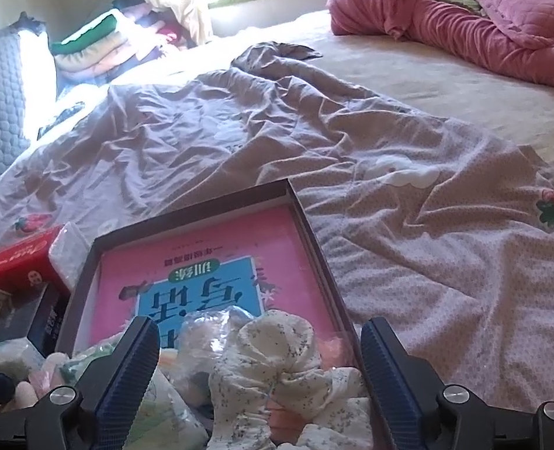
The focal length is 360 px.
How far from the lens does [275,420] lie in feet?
0.53

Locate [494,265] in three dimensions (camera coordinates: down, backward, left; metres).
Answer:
(0.029, -0.231, -0.161)

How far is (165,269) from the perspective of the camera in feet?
1.11

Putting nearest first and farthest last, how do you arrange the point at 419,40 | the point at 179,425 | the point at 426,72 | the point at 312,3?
the point at 179,425
the point at 426,72
the point at 419,40
the point at 312,3

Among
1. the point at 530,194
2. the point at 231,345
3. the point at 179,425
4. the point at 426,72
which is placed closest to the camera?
the point at 179,425

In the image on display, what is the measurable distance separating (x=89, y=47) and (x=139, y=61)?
0.991 feet

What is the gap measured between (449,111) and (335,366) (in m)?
0.44

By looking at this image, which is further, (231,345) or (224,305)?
(224,305)

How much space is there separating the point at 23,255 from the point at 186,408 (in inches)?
9.79

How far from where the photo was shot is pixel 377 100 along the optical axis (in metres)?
0.52

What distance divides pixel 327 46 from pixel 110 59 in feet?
4.25

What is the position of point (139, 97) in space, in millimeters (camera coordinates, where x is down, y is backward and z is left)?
(-307, -783, 327)

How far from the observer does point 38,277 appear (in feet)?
0.93

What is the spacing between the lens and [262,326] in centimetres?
18.8

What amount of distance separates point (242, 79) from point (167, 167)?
30.3cm

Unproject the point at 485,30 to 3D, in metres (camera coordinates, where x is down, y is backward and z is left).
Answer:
(-0.410, -0.590, -0.445)

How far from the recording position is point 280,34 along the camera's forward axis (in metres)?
1.35

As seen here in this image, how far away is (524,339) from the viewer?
192mm

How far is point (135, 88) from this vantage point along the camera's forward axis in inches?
31.68

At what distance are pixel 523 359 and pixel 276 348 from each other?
0.16 metres

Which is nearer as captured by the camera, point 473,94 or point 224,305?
point 224,305

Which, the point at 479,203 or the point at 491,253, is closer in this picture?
the point at 491,253

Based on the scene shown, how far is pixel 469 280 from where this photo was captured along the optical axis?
9.45 inches
